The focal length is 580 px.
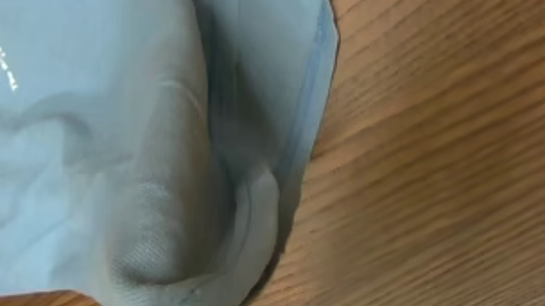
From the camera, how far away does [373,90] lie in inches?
12.66

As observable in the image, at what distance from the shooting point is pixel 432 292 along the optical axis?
33.4cm

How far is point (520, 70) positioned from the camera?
31.1cm

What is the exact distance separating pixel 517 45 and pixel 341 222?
5.03 inches

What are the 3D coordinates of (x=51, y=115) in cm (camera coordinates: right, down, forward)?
(-13.8, -2.4, 34.8)

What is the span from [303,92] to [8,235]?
215mm

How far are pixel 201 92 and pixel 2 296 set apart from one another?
20.3 cm

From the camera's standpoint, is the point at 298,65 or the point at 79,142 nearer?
the point at 298,65

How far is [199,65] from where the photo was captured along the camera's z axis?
1.031 feet

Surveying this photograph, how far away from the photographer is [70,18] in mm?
336

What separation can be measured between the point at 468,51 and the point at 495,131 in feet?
0.144

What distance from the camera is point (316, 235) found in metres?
0.338

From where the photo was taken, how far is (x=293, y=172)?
1.015 feet

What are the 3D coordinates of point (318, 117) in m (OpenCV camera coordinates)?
(0.023, -0.019, 0.310)

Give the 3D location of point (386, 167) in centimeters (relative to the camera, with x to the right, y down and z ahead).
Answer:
(6.0, 0.8, 32.7)

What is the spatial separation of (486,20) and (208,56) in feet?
0.471

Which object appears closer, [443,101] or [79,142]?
[443,101]

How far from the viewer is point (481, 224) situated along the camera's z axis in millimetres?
325

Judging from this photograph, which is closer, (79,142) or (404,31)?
(404,31)

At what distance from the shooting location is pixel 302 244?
340 mm

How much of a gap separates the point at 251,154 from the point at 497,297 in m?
0.152
